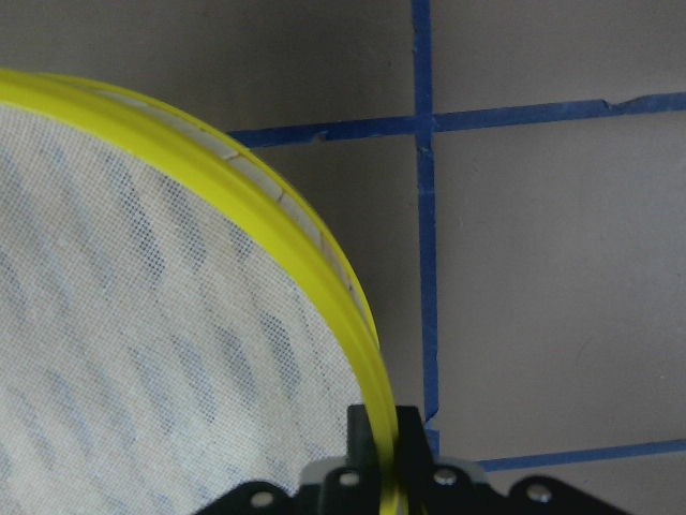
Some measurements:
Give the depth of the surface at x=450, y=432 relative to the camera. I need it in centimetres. 34.1cm, roughly.
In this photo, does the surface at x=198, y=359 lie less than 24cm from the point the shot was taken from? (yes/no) yes
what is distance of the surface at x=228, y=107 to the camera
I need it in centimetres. The surface at x=228, y=107 sits about 27.3cm away.
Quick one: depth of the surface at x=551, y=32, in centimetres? The depth is 26.6cm.
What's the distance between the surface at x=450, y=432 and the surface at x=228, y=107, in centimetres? 25.2cm or so.
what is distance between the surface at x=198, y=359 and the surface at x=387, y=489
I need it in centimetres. It comes to 7.3cm.
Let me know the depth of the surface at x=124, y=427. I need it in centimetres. About 17.5cm.
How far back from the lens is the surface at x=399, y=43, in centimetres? Estimated at 26.6cm.
